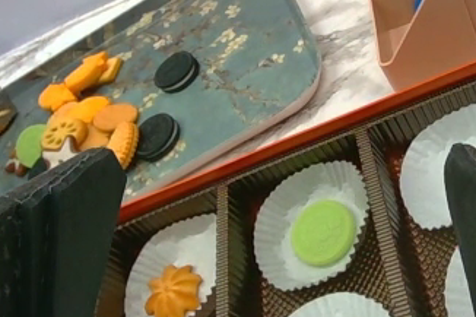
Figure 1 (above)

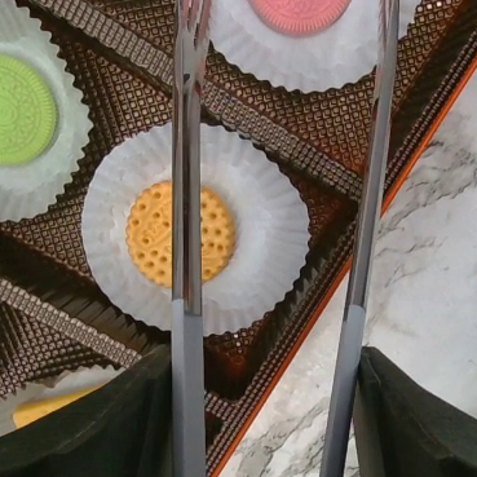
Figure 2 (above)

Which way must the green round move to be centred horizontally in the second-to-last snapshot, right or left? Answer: left
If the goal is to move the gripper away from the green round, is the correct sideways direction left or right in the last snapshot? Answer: right
